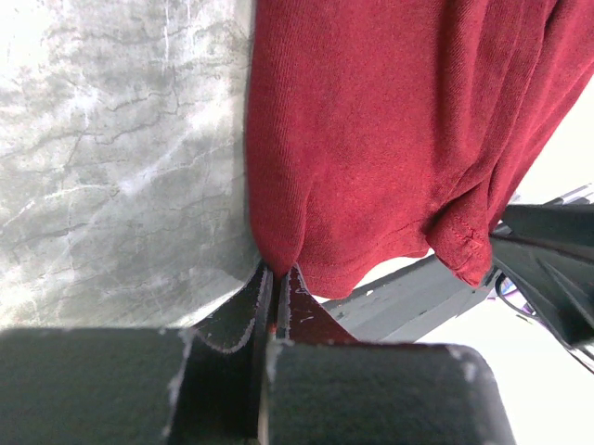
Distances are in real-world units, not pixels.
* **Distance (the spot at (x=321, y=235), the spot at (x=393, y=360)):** 5 in
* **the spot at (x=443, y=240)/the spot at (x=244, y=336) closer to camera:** the spot at (x=244, y=336)
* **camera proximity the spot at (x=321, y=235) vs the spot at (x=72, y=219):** the spot at (x=72, y=219)
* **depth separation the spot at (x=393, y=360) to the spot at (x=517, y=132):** 6 in
